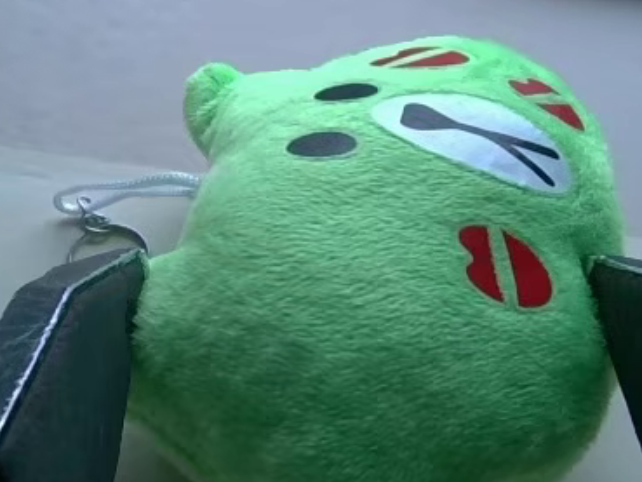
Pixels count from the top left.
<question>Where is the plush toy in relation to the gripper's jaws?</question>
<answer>The plush toy is between the two dark jaws.</answer>
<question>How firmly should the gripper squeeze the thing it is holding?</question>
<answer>A gentle but steady squeeze is best, since it is soft and compresses easily.</answer>
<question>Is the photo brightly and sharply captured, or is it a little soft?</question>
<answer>The image is a little soft and grainy, with fairly dim, cool light in the background.</answer>
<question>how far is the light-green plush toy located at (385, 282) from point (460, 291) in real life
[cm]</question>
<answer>1.0cm</answer>
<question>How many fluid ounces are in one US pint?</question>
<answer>16 fluid ounces</answer>
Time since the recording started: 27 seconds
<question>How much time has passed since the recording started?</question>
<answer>27 seconds</answer>
